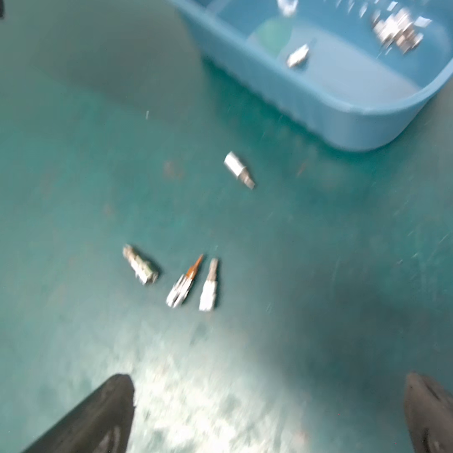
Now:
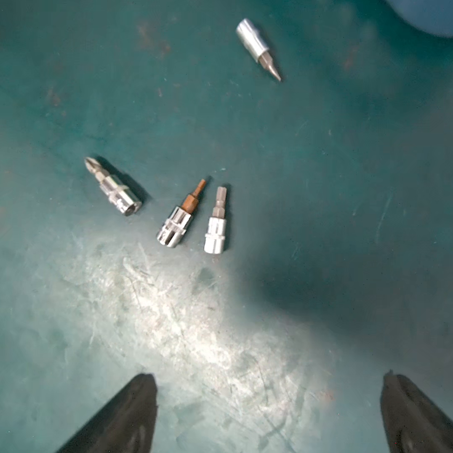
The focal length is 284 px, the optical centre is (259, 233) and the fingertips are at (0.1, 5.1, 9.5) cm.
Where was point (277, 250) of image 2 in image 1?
[254, 306]
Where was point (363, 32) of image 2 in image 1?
[309, 151]
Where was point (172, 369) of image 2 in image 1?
[171, 412]
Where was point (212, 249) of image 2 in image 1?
[205, 307]
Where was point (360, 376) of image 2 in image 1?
[329, 415]
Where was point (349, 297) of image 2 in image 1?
[313, 342]
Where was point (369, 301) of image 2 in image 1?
[331, 345]
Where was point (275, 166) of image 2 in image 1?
[252, 244]
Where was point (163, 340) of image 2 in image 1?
[166, 385]
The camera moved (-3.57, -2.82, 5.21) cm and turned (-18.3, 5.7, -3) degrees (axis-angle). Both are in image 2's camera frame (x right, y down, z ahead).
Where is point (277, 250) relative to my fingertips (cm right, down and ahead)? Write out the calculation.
In image 1: (254, 306)
Lens distortion: small
Corrected for the turn = (254, 306) rotated by (18.3, -5.7, 3) degrees = (225, 213)
Parallax in x = 225 - 277 = -52 px
Pixels from centre = 225 - 259 = -34 px
Depth = (focal length · move right - pixels from centre · move ahead) / parallax = (284 · (-3.57) - (-34) · 5.21) / (-52) = (-1013.88 - (-177.14)) / (-52) = -836.74 / (-52) = 16.1 cm
Right of the camera = (x - centre x) · depth / focal length = (277 - 259) · 16.1 / 284 = 1.0 cm
Down from the camera = (y - centre y) · depth / focal length = (250 - 233) · 16.1 / 284 = 1.0 cm
Offset = (right, down, depth) - fingertips = (1.0, 1.0, 16.1) - (0.1, 5.1, 9.5) = (0.9, -4.1, 6.6) cm
Between the fingers? no
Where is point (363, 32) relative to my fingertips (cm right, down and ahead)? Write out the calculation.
In image 1: (309, 151)
Lens distortion: small
Corrected for the turn = (309, 151) rotated by (18.3, -5.7, 3) degrees = (293, 43)
Parallax in x = 293 - 363 = -70 px
Pixels from centre = 293 - 259 = 34 px
Depth = (focal length · move right - pixels from centre · move ahead) / parallax = (284 · (-3.57) - 34 · 5.21) / (-70) = (-1013.88 - 177.14) / (-70) = -1191.02 / (-70) = 17.0 cm
Right of the camera ≈ 6.2 cm
Down from the camera ≈ -11.3 cm
Offset = (right, down, depth) - fingertips = (6.2, -11.3, 17.0) - (0.1, 5.1, 9.5) = (6.1, -16.4, 7.5) cm
Between the fingers? no
